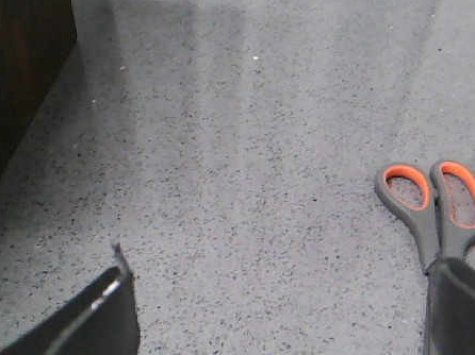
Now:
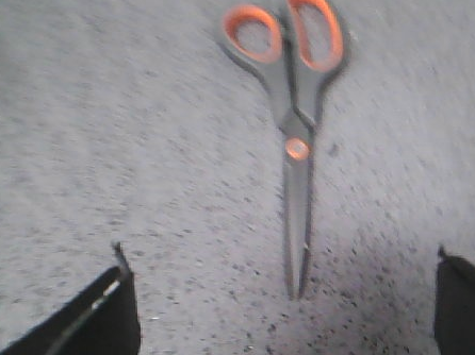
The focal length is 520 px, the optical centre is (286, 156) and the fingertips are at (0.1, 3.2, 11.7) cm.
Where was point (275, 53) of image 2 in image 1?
[426, 206]
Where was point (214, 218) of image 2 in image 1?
[358, 335]
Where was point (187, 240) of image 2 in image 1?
[332, 347]
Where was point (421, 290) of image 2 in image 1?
out of view
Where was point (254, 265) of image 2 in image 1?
out of view
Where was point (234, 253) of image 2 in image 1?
out of view
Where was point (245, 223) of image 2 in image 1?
[386, 348]
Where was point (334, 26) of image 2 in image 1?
out of view
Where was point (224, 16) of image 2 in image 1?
[383, 168]
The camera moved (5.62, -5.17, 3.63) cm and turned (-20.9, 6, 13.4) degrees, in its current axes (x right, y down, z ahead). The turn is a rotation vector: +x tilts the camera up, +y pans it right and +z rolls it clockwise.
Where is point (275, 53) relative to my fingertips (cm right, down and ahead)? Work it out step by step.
In image 1: (426, 206)
Lens distortion: small
Without the rotation = (426, 206) rotated by (20.9, -6, -13.4) degrees = (359, -13)
Parallax in x = 359 − 275 = 84 px
Pixels from centre = 359 − 286 = 73 px
Depth = (focal length × move right − pixels from centre × move ahead) ÷ parallax = (520 × 5.62 − 73 × 3.63) ÷ 84 = (2922.4 − 264.99) ÷ 84 = 2657.41 ÷ 84 = 31.6 cm
Right of the camera = (x − centre x) × depth ÷ focal length = (275 − 286) × 31.6 ÷ 520 = -0.7 cm
Down from the camera = (y − centre y) × depth ÷ focal length = (53 − 156) × 31.6 ÷ 520 = -6.3 cm
From the fingertips = (right, down, depth) − fingertips = (-0.7, -6.3, 31.6) − (0.1, 3.2, 11.7) = (-0.8, -9.5, 19.9) cm
Between the fingers? no
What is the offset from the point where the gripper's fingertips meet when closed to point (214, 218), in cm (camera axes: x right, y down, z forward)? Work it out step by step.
In image 1: (358, 335)
Lens distortion: small
Without the rotation = (358, 335) rotated by (20.9, -6, -13.4) degrees = (316, 126)
Parallax in x = 316 − 214 = 102 px
Pixels from centre = 316 − 286 = 30 px
Depth = (focal length × move right − pixels from centre × move ahead) ÷ parallax = (520 × 5.62 − 30 × 3.63) ÷ 102 = (2922.4 − 108.9) ÷ 102 = 2813.5 ÷ 102 = 27.6 cm
Right of the camera = (x − centre x) × depth ÷ focal length = (214 − 286) × 27.6 ÷ 520 = -3.8 cm
Down from the camera = (y − centre y) × depth ÷ focal length = (218 − 156) × 27.6 ÷ 520 = 3.3 cm
From the fingertips = (right, down, depth) − fingertips = (-3.8, 3.3, 27.6) − (0.1, 3.2, 11.7) = (-3.9, 0.1, 15.9) cm
Between the fingers? no
